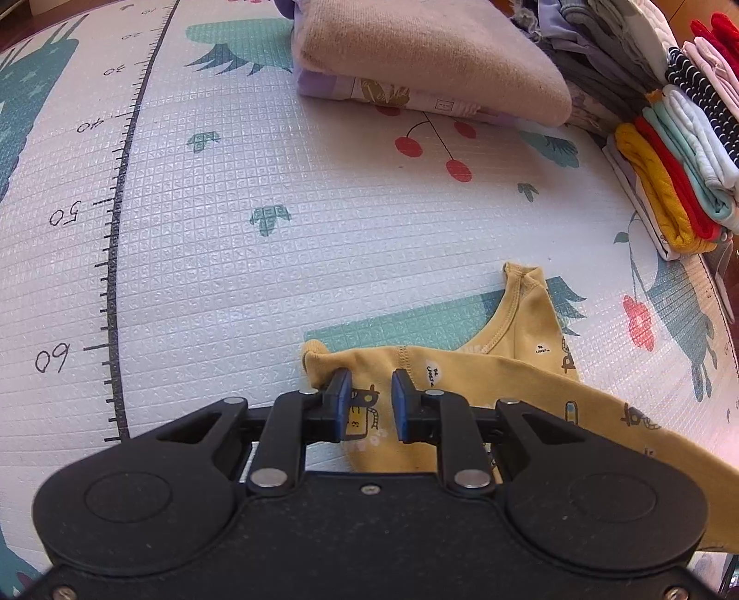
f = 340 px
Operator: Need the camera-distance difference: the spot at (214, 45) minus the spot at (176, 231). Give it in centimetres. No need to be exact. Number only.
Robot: 9
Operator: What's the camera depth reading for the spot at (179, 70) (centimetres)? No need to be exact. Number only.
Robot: 24
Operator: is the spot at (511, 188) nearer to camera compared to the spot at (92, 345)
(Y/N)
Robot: N.
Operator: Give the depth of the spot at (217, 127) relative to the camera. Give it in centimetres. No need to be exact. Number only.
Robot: 22
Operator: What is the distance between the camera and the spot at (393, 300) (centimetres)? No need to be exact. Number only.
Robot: 20
